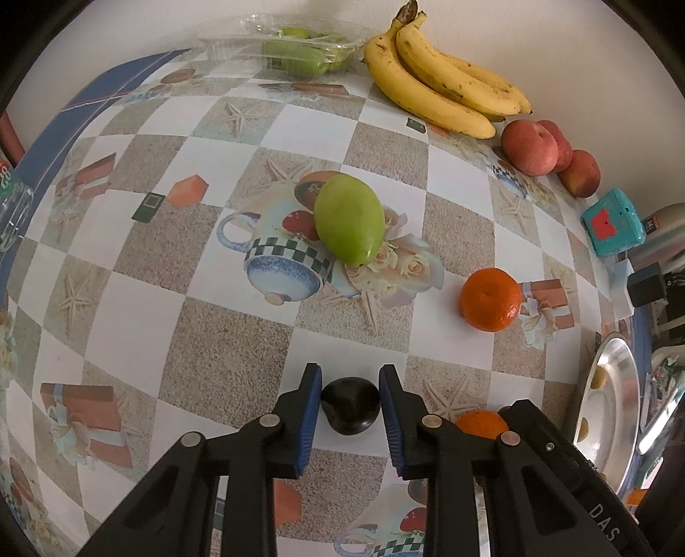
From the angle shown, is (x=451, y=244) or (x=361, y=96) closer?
(x=451, y=244)

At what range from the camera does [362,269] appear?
0.16 meters

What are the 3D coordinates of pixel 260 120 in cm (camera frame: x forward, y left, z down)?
(17.3, 7.2, -15.1)

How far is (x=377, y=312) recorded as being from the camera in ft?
0.50

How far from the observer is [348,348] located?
0.14 metres

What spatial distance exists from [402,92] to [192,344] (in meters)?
0.28

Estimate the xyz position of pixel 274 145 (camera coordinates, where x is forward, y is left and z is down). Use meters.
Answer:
(0.169, 0.055, -0.119)

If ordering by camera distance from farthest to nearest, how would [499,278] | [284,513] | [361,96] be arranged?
[361,96] → [499,278] → [284,513]

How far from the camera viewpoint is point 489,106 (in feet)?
0.61

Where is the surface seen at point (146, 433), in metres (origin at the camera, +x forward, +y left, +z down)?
(0.102, 0.113, 0.074)

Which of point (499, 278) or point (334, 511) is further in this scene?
point (499, 278)

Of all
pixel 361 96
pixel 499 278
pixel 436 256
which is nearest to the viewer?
pixel 499 278

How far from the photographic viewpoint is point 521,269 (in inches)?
7.35

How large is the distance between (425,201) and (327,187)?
3.37 inches

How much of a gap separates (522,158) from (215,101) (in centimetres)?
32.4

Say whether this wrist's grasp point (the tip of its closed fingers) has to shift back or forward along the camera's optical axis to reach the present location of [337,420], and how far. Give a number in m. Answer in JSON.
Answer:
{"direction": "back", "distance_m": 0.018}

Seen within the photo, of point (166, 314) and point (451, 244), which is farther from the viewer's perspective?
point (451, 244)

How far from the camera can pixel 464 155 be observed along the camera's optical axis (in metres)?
0.21

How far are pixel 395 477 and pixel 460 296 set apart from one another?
0.12 metres

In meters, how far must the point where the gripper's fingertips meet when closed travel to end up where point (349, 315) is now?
0.03

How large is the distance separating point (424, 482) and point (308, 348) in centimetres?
10.9

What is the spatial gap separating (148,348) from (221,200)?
103 mm

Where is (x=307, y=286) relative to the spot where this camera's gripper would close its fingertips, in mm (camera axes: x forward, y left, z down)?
(17, 22, -43)

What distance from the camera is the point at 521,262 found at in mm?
189

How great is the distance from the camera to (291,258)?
0.15 meters

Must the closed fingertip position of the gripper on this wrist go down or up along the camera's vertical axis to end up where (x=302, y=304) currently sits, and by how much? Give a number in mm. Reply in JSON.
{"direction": "up", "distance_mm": 33}

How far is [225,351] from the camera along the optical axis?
0.418 ft
